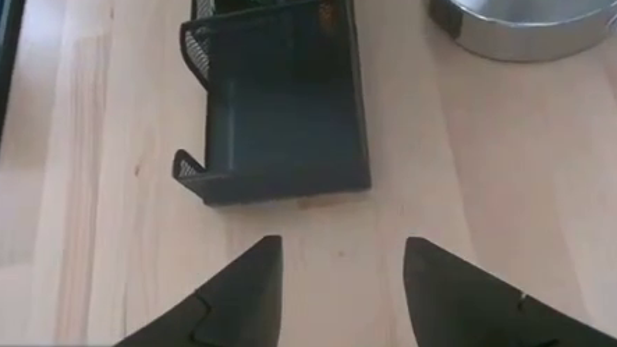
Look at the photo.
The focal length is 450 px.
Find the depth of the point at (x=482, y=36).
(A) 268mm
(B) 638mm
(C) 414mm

A

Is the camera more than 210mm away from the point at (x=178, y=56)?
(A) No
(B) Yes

B

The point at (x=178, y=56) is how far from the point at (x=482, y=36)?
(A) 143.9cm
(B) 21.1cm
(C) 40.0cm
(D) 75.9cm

B

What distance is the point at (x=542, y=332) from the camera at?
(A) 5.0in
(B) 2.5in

B

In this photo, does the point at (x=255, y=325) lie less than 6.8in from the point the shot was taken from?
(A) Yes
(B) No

A

